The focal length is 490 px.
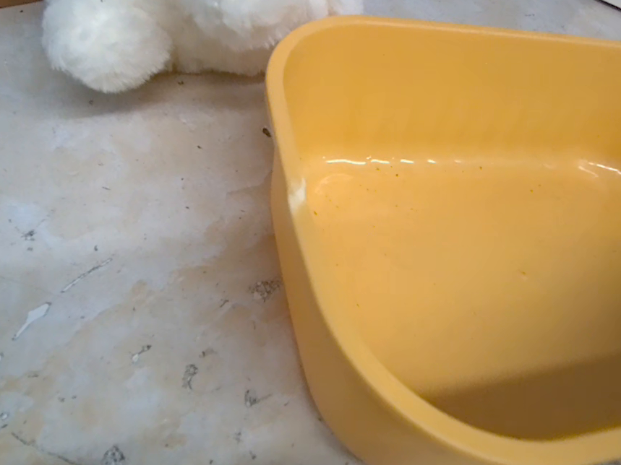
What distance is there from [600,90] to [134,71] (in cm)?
22.2

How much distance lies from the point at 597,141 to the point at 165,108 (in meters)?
0.231

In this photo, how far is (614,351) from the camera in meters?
0.203

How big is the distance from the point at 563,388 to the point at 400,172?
11.4cm

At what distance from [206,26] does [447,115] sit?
0.415ft

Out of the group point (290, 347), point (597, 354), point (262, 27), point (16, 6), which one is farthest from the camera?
point (16, 6)

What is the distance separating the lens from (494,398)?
0.587 ft

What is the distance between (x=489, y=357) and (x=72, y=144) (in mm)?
193

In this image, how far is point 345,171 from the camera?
0.232 meters

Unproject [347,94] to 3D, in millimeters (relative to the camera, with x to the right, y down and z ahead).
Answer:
(16, -56, 212)

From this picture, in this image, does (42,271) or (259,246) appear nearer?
(42,271)

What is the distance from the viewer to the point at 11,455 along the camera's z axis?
14.1cm

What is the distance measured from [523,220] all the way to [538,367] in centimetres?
7.4

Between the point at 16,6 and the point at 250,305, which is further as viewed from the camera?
the point at 16,6

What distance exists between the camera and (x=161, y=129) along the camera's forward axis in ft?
0.751

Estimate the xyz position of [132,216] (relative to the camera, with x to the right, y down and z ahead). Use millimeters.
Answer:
(-71, -6, 197)

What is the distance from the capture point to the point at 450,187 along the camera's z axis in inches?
9.47

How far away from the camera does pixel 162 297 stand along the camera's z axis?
179mm

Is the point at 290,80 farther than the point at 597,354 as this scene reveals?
No

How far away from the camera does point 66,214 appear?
0.628 feet

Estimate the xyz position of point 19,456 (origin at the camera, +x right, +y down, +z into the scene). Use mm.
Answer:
(-84, 61, 141)

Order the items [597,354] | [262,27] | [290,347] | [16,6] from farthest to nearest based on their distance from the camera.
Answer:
[16,6] → [597,354] → [290,347] → [262,27]

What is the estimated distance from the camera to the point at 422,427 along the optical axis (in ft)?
0.321
